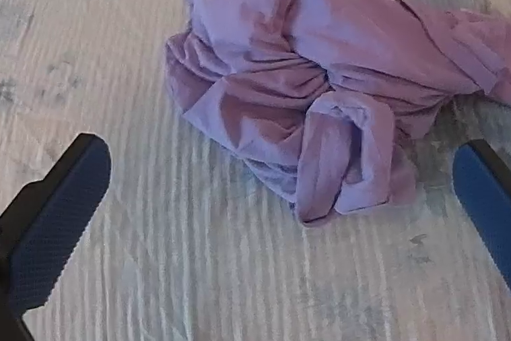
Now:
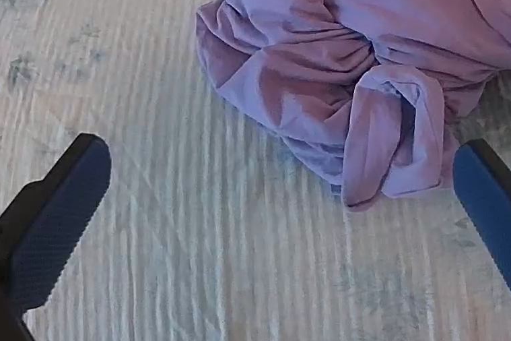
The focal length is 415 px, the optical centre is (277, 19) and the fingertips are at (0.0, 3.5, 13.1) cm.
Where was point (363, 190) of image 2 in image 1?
[317, 207]
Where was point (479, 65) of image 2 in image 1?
[429, 90]
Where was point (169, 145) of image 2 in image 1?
[139, 166]
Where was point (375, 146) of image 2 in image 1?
[326, 167]
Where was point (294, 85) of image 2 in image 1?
[253, 110]
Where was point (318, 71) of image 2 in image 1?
[276, 97]
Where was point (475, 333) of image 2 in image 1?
out of view
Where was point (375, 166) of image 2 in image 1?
[326, 185]
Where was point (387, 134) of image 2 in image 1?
[337, 155]
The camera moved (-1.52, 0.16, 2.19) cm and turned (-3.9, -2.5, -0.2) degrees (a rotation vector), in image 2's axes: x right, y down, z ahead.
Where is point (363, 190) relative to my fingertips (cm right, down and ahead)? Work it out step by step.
In image 1: (317, 207)
Lens distortion: too large to triangulate
Depth by eye ≈ 22.8 cm
Right of the camera ≈ 5.1 cm
Down from the camera ≈ 10.1 cm
From the fingertips = (right, down, depth) - fingertips = (5.1, 10.1, 22.8) - (0.0, 3.5, 13.1) = (5.1, 6.6, 9.7) cm
Between the fingers? no
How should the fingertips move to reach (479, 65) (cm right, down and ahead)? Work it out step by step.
In image 1: (429, 90)
Lens distortion: too large to triangulate
Depth by eye ≈ 26.1 cm
Right of the camera ≈ 13.9 cm
Down from the camera ≈ 3.2 cm
From the fingertips = (right, down, depth) - fingertips = (13.9, 3.2, 26.1) - (0.0, 3.5, 13.1) = (13.9, -0.3, 13.0) cm
Between the fingers? no
